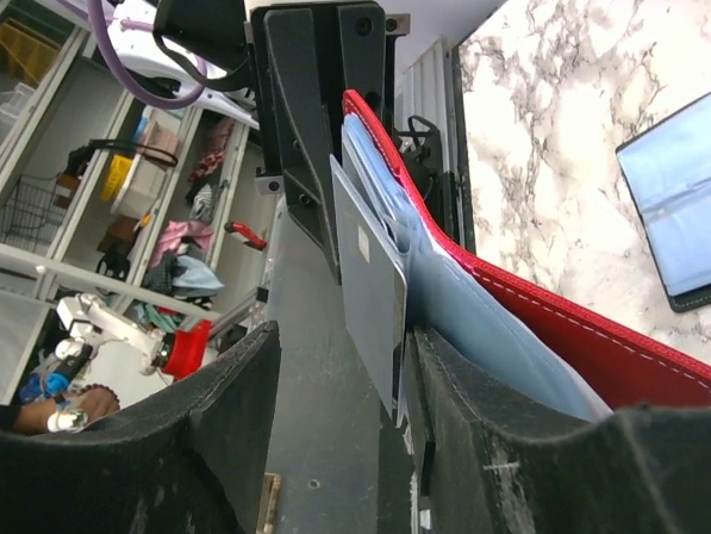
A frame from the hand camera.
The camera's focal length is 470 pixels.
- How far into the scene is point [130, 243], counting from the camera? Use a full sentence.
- From the lens, point [130, 243] is about 2298 mm away.
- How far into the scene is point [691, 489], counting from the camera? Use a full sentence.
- From the lens, point [691, 489] is about 30 mm away.
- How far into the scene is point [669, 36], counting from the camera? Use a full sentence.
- From the lens, point [669, 36] is about 400 mm away.
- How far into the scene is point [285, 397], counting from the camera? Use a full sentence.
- From the lens, point [285, 397] is about 753 mm away.
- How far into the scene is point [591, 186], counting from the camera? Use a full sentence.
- From the lens, point [591, 186] is about 413 mm away.
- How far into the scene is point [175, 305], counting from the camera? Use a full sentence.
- From the lens, point [175, 305] is about 2071 mm away.
